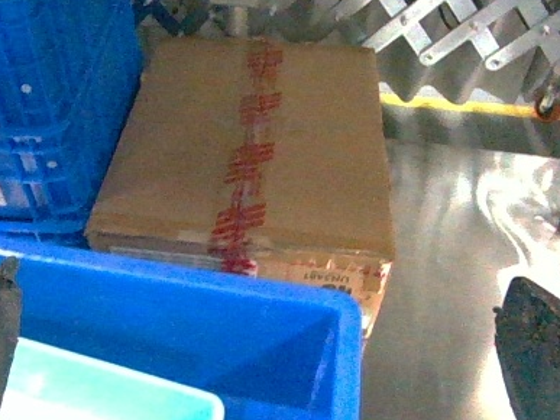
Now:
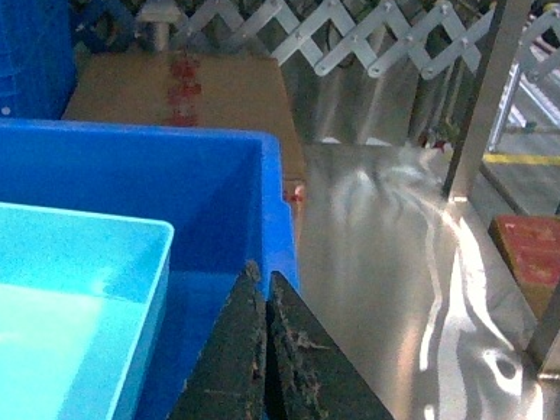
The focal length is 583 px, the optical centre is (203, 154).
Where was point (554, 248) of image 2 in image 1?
out of view
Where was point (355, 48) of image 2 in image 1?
[472, 36]
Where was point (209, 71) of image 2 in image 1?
[292, 71]
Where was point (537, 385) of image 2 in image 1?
out of view
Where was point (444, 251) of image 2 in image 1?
hidden
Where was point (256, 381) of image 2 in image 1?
on the gripper
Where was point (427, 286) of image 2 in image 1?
hidden
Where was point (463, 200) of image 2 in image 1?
out of view
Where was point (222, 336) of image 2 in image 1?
on the gripper
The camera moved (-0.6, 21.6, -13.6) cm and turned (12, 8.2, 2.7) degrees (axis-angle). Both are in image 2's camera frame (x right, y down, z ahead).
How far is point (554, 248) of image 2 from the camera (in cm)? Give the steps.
Same point in image 1: out of view, so can't triangulate
Depth by eye ≈ 107.0 cm
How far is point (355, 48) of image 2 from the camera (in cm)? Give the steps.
Same point in image 1: (472, 36)
Lens distortion: small
Without the rotation = (472, 36) rotated by (-12, -8.2, -2.7) degrees = (369, 153)
Shift in y = 153 − 48 = 105 px
Pixels from centre = 153 − 154 = -1 px
Depth = (focal length × move down − pixels from centre × move ahead) ÷ shift = (583 × 21.6 − (-1) × (-13.6)) ÷ 105 = (12592.8 − 13.6) ÷ 105 = 12579.2 ÷ 105 = 119.8 cm
